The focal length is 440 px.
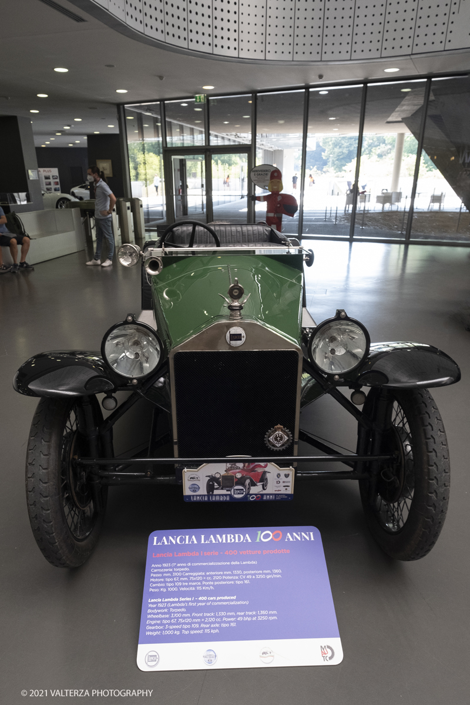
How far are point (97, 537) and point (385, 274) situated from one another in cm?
633

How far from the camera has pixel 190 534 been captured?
1.66 m

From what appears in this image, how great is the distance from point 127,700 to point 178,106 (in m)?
11.4

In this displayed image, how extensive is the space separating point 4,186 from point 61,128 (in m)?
6.18

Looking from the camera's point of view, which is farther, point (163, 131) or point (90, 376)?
point (163, 131)

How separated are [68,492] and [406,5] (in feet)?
25.6

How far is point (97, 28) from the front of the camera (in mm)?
5152

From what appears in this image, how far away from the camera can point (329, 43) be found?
6.70 metres

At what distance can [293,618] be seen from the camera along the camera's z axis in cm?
142

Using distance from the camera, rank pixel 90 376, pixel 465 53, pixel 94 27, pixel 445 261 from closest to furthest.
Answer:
pixel 90 376 < pixel 94 27 < pixel 465 53 < pixel 445 261

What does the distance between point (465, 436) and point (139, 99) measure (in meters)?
10.5

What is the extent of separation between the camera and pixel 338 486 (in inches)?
86.5

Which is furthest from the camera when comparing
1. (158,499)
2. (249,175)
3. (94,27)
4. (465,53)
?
(249,175)

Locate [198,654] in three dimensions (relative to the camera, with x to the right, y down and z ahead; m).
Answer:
(-0.11, 0.93, 1.34)

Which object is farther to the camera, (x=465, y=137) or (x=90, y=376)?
(x=465, y=137)

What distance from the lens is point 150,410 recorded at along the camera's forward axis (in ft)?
9.59

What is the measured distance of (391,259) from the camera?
326 inches

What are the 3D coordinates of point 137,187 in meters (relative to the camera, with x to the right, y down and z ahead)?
(-2.58, -4.36, 11.51)

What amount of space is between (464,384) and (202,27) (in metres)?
5.99

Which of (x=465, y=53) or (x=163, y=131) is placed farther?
(x=163, y=131)

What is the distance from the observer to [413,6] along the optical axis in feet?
20.4

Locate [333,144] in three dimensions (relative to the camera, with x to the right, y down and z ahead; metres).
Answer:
(2.27, -4.76, 10.00)

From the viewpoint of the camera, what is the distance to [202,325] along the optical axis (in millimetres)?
1600
